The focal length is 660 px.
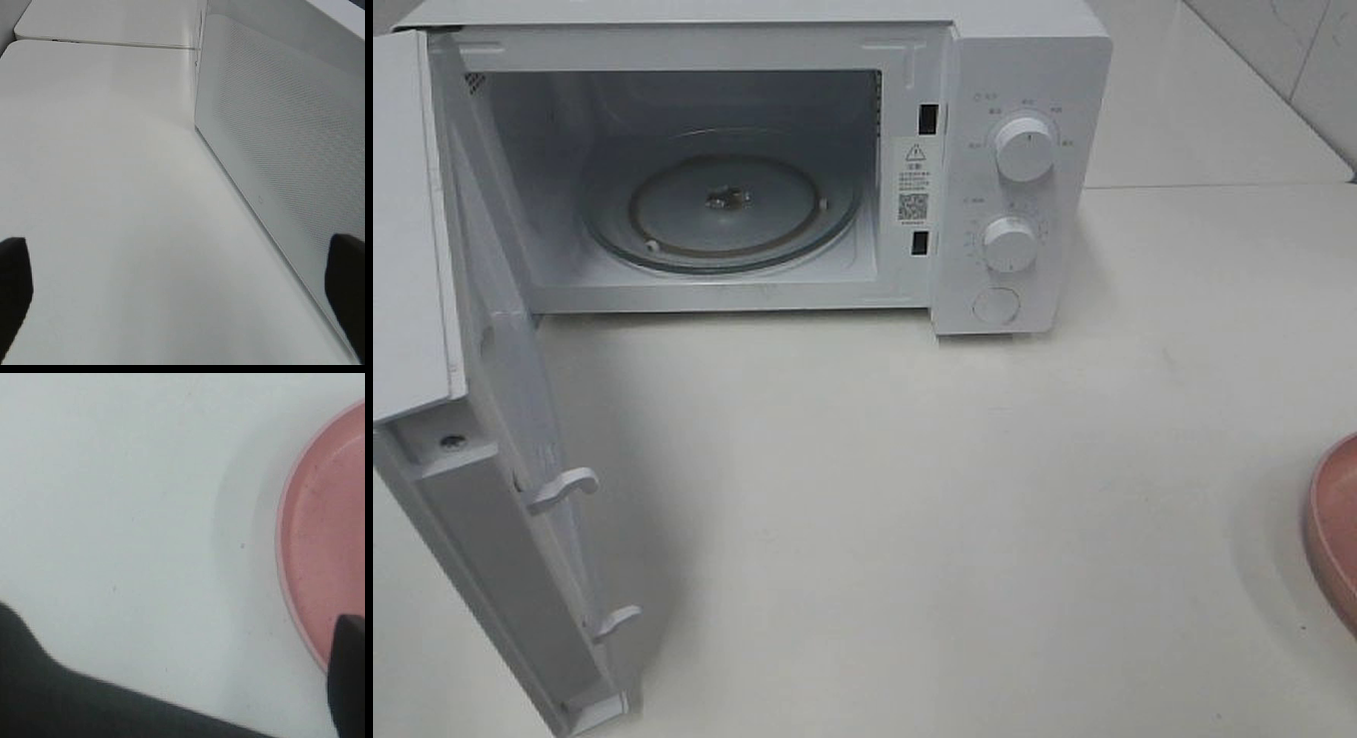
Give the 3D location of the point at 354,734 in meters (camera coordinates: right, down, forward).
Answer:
(0.030, 0.031, 0.117)

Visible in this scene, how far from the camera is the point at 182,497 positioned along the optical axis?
33.2 cm

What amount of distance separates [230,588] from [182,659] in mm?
41

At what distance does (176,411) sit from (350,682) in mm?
249

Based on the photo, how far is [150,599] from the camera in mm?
318

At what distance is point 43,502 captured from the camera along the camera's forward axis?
1.080ft

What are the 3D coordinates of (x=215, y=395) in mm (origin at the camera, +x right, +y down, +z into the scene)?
(18, -85, 348)

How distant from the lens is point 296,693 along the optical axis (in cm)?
30.8

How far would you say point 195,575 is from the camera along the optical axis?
32.1 cm

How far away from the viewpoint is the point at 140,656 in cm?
30.9

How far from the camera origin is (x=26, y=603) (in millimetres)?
313

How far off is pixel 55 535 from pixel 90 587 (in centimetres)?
3.2

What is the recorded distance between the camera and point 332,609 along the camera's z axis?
1.012ft

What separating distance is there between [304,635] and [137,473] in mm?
117

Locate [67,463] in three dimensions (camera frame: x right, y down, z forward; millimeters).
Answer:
(-59, -47, 336)

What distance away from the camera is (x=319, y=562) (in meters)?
0.32

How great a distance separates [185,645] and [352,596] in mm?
81

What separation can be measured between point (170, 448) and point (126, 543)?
0.184 feet
